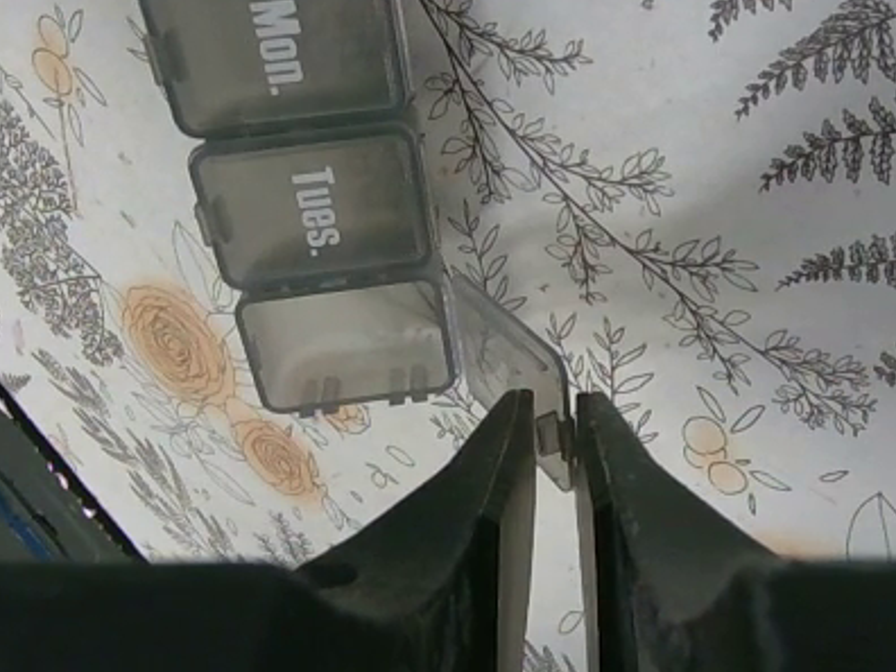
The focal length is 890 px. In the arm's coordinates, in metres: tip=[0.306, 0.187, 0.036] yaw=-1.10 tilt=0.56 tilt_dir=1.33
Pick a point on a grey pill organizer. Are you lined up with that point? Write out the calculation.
Grey pill organizer: at (277, 41)
Spot straight below the gripper: (618, 331)
Error right in the picture ≈ -0.047 m
Error up in the picture ≈ 0.058 m
Picture right, in the arm's axes = (cos(yaw), sin(yaw)) = (cos(-1.10), sin(-1.10)) = (0.454, -0.891)
Picture up, in the arm's axes = (-sin(yaw), cos(yaw)) = (0.891, 0.454)
Move = error right × picture right + error up × picture up = -0.047 × (0.454, -0.891) + 0.058 × (0.891, 0.454) = (0.030, 0.068) m
Target = tip + move = (0.306, 0.187) + (0.030, 0.068) = (0.336, 0.255) m
Distance to move = √(0.030² + 0.068²) = 0.074 m
Lined up (within 0.02 m)? 0.074 ≥ 0.02, so no
